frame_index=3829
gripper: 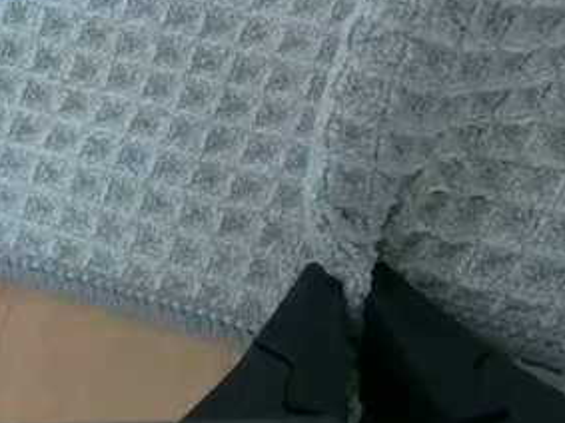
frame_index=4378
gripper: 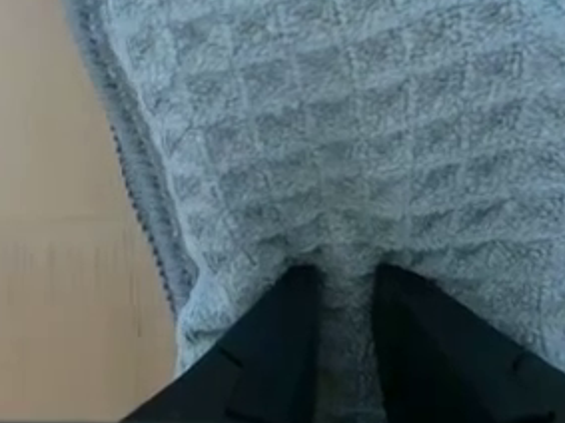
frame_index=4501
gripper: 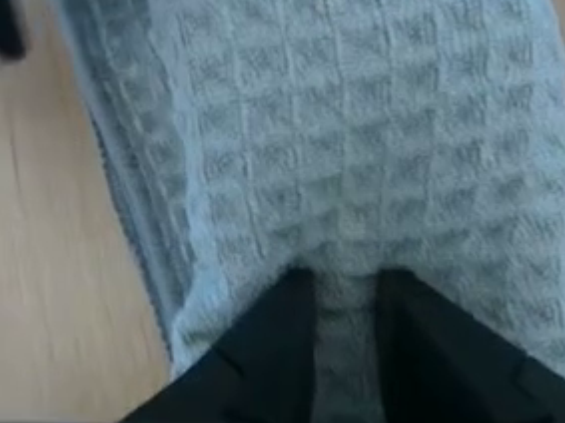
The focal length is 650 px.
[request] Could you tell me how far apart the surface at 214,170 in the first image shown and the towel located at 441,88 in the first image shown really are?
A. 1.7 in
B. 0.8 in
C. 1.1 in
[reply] A. 1.7 in
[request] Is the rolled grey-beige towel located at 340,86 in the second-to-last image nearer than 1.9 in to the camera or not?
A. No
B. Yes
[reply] A. No
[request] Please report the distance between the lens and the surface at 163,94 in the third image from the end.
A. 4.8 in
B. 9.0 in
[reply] A. 4.8 in
